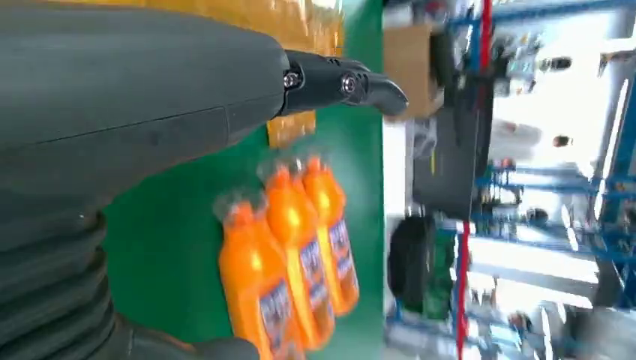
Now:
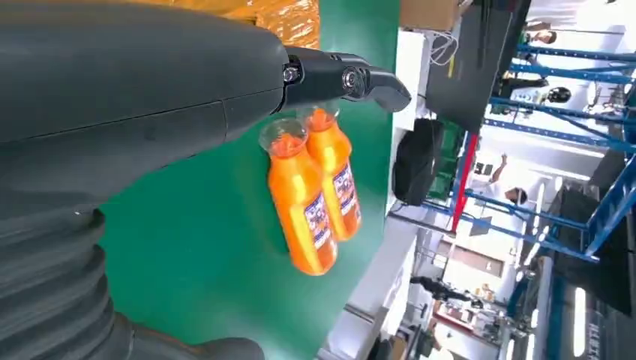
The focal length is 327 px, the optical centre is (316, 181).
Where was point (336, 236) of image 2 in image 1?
[333, 307]
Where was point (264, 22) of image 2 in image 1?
hidden
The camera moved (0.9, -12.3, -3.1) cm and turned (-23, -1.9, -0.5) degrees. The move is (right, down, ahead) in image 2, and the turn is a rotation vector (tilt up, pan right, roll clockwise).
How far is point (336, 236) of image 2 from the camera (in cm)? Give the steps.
Same point in image 1: (333, 307)
Lens distortion: small
With the camera's turn undone = (333, 307) rotated by (23, 1.9, 0.5) degrees = (342, 170)
Disparity in y = 170 - 236 = -66 px
Pixels from centre = 170 - 181 = -11 px
Depth = (focal length × move down - pixels from centre × move ahead) / disparity = (327 × (-12.3) - (-11) × (-3.1)) / (-66) = (-4022.1 - 34.1) / (-66) = -4056.2 / (-66) = 61.5 cm
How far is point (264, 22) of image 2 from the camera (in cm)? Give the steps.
Same point in image 1: hidden, so can't triangulate
Depth ≈ 36.1 cm
